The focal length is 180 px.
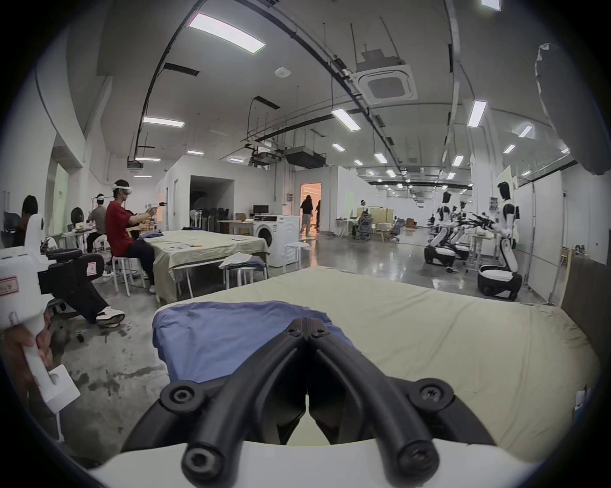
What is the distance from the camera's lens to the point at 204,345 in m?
0.420

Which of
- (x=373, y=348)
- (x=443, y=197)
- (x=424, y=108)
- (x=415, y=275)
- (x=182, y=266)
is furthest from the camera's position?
(x=424, y=108)

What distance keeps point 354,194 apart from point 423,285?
22.441 ft

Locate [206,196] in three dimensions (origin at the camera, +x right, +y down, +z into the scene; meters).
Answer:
(-4.758, -2.305, 7.667)

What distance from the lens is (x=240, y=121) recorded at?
6633 mm

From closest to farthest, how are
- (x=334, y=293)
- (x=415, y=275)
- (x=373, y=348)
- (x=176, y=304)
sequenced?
(x=373, y=348) → (x=176, y=304) → (x=334, y=293) → (x=415, y=275)

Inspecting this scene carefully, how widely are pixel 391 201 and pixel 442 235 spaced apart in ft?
18.180

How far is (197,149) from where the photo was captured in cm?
818.1

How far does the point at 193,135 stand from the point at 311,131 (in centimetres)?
598.9

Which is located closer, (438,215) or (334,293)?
(334,293)

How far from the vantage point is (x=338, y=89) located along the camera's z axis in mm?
4317

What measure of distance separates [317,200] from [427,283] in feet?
22.674

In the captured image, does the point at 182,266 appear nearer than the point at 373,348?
No

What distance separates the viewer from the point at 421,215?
7.327 metres

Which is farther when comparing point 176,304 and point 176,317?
point 176,304

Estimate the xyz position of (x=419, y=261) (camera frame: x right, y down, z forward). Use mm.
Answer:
(2653, 407, 3676)

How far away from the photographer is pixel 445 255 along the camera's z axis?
2.988 meters

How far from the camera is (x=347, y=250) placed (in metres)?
4.935

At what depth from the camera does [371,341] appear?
50.0 cm

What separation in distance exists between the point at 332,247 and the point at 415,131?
6.629m

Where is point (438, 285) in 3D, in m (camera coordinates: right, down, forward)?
(1.947, 0.611, 2.152)

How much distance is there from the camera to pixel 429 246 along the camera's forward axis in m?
3.356

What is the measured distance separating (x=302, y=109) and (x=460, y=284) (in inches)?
291.66
